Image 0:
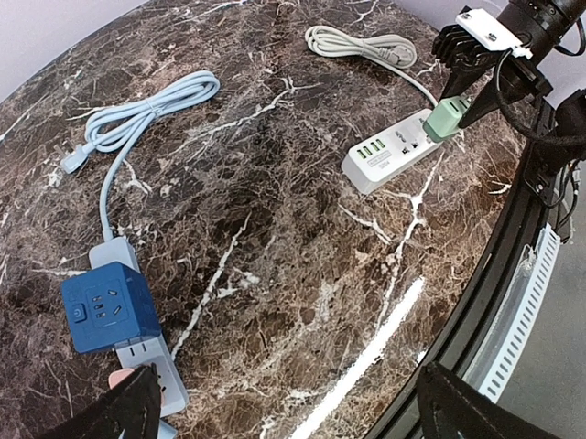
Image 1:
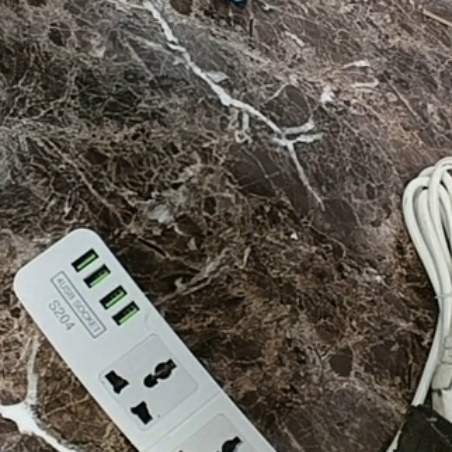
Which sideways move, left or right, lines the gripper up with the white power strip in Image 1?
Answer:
Left.
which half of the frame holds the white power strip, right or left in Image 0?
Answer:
Right.
